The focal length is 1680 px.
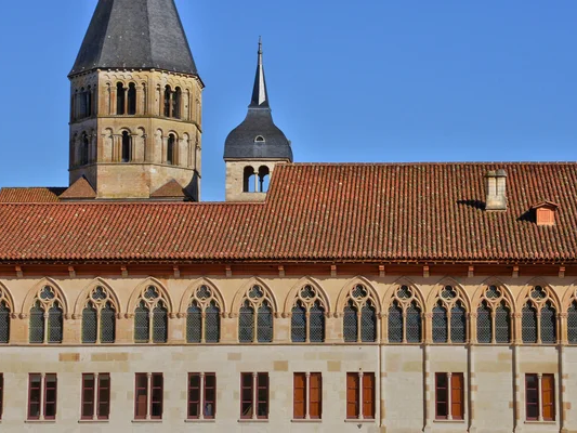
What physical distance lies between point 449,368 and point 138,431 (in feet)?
36.5

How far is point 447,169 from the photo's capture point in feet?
213

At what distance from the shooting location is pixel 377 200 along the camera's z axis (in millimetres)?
62586

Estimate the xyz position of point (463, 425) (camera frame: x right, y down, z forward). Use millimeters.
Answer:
(6092, 7277, 58268)

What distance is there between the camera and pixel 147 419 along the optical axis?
58793mm

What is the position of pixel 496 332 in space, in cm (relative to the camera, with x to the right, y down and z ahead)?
(726, 406, 5858)

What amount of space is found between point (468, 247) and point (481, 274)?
3.54 ft

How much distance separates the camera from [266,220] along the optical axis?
61.1 meters

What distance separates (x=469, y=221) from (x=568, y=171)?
5901mm

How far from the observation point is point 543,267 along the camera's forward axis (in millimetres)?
58293

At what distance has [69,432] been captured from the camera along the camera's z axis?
5880cm

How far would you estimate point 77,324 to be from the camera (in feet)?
194

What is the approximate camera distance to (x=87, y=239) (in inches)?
2367

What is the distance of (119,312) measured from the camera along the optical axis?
59.2 m

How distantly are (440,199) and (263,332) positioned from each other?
340 inches

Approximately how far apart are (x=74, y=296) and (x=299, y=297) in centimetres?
796

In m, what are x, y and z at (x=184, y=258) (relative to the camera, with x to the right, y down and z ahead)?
(-3.61, 1.45, 58.35)

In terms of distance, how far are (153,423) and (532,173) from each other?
57.6 ft
